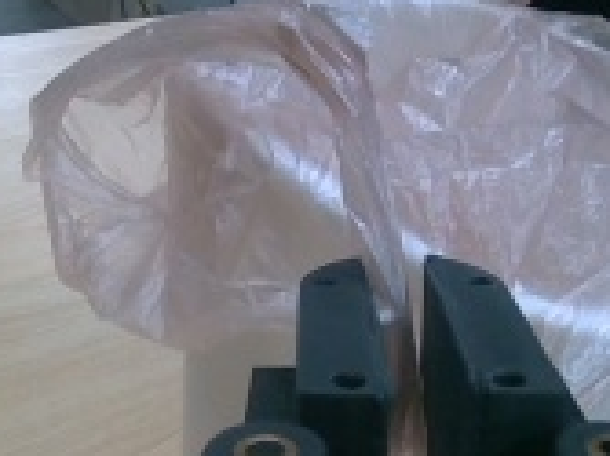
how far away is point x=261, y=184 from the camera in this shot Answer: 12.3 cm
Is point x=370, y=337 in excess of 10 cm from the lens? (yes/no) Answer: no
What's the z-distance of point x=600, y=242 from the camera? Answer: 13.3 cm
